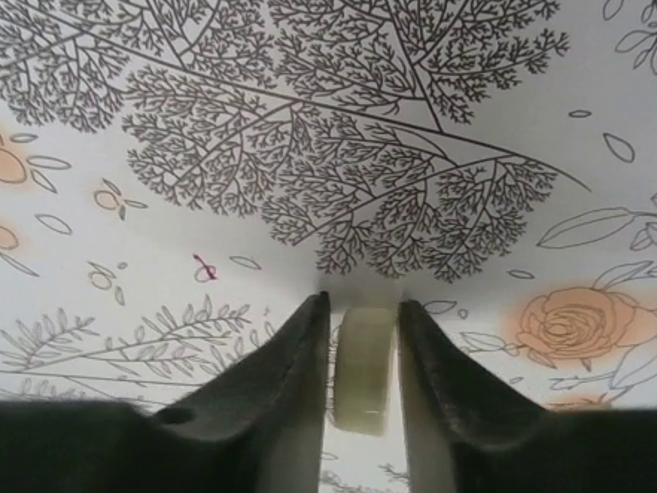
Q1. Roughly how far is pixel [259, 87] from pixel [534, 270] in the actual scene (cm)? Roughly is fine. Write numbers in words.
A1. Seven centimetres.

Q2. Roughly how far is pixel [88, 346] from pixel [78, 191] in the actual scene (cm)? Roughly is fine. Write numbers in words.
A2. Six centimetres.

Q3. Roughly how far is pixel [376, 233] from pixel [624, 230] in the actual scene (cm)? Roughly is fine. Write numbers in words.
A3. Five centimetres.

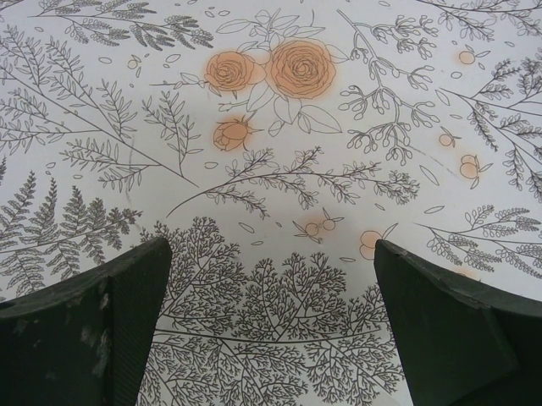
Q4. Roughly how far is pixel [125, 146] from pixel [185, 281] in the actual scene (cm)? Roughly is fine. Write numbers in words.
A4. Eight centimetres.

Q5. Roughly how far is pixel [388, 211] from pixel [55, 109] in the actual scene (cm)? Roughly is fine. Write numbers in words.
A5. Nineteen centimetres.

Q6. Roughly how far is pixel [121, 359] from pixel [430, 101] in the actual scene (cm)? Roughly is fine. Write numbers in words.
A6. Nineteen centimetres.

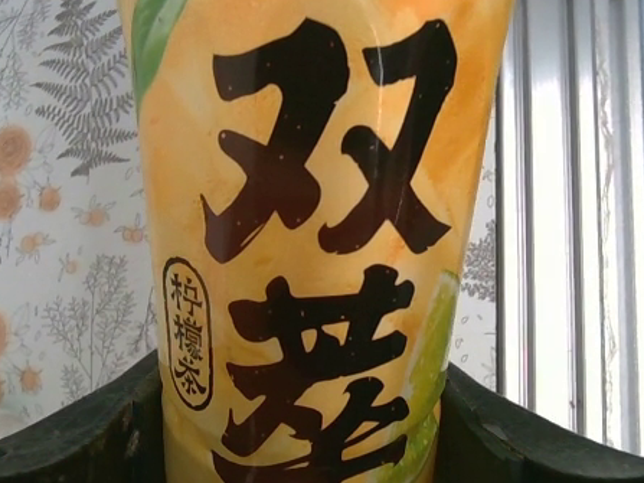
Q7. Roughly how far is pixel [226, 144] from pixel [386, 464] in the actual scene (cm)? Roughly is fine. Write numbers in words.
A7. Five centimetres.

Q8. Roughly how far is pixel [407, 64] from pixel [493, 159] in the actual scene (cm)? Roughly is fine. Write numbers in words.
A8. Thirty-four centimetres.

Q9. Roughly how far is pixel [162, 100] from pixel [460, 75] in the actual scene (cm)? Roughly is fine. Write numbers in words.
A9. Four centimetres.

